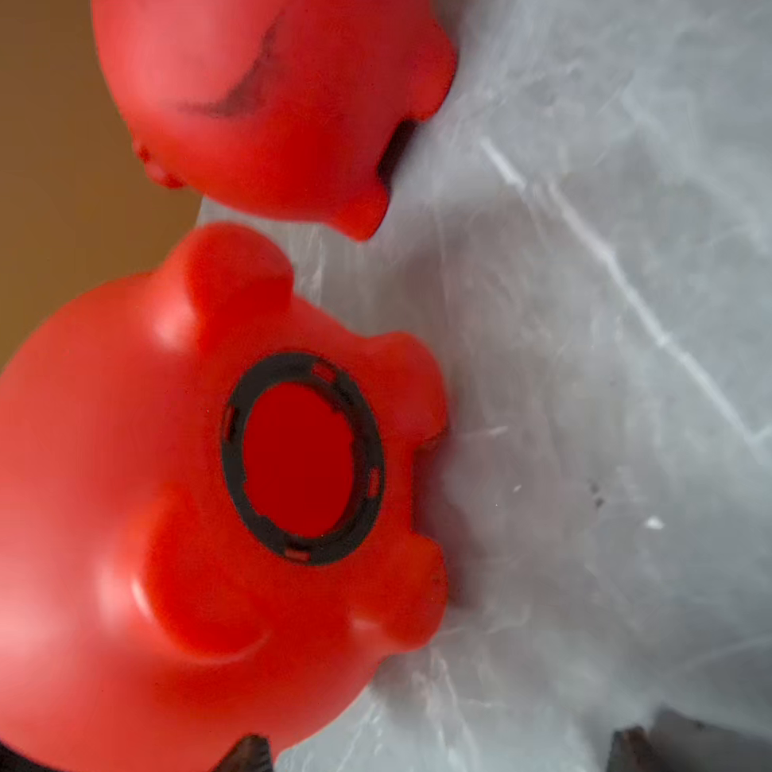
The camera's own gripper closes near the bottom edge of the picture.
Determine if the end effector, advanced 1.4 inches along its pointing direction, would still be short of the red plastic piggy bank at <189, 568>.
nope

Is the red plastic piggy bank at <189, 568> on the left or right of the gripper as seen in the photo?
left

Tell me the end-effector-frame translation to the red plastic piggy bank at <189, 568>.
1.8 inches to the left, 1.1 inches up and 0.6 inches forward

